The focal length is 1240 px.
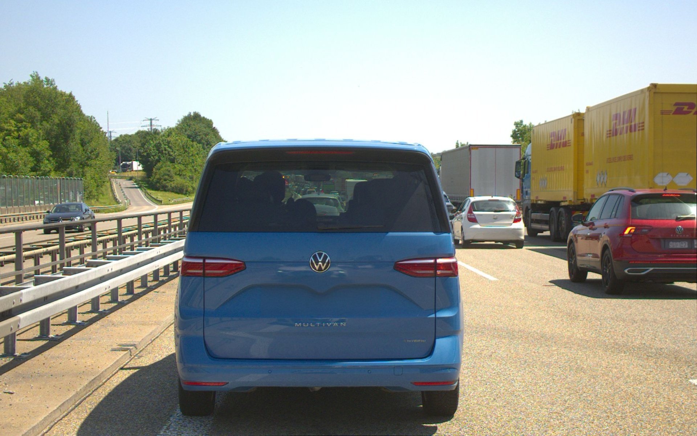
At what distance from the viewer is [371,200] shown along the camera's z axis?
7.77 metres

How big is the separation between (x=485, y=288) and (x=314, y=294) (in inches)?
491

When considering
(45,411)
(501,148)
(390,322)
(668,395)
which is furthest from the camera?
(501,148)

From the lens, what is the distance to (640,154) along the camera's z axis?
30311 mm

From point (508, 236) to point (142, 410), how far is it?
87.7 feet

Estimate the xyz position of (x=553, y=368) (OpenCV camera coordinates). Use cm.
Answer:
(184, 136, 1104)

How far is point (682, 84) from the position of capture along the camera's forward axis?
93.1ft

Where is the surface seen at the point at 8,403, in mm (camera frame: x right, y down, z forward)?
(-2324, 1298, 8560)

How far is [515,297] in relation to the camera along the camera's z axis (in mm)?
18541

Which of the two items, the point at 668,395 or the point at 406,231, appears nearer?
the point at 406,231

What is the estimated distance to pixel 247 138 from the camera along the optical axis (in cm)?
783

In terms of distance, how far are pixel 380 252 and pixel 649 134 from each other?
75.3ft

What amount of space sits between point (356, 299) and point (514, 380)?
2888 mm

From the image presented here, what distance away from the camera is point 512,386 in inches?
397

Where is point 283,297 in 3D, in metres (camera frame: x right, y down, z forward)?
(-0.38, 0.50, 7.47)

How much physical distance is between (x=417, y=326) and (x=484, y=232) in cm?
2740

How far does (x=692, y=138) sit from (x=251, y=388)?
22678mm

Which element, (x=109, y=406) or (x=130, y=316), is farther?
(x=130, y=316)

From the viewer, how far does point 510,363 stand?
11275mm

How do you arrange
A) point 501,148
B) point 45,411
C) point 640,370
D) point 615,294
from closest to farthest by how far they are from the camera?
point 45,411
point 640,370
point 615,294
point 501,148

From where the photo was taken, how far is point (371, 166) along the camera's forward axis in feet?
25.4

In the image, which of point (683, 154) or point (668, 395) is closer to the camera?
point (668, 395)

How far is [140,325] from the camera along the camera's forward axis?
13542mm
